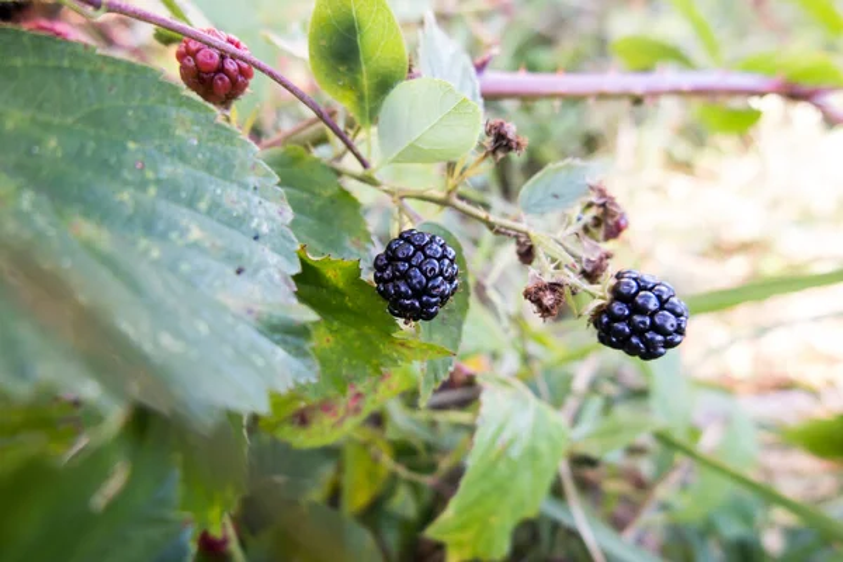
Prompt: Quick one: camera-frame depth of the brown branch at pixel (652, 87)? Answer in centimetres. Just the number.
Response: 33.4

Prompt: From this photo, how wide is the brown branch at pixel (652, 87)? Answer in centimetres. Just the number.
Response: 0.8

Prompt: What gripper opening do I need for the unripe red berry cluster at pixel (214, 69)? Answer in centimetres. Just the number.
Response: 1.4

